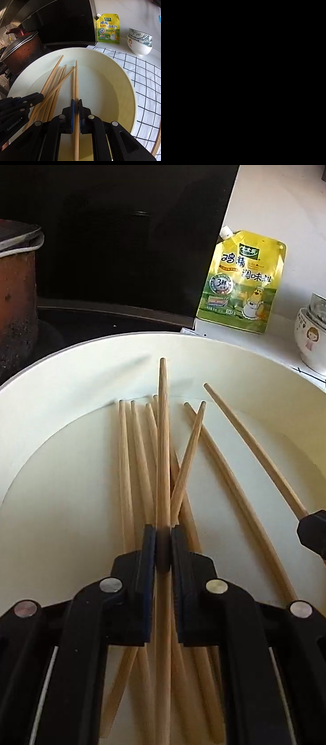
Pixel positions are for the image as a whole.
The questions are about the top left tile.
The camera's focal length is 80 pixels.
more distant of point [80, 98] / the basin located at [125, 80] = Point [80, 98].
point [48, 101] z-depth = 0.17 m.
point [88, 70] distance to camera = 0.21 m.
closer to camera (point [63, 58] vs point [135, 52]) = Point [63, 58].
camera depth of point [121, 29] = 0.29 m.
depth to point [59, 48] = 0.41 m.
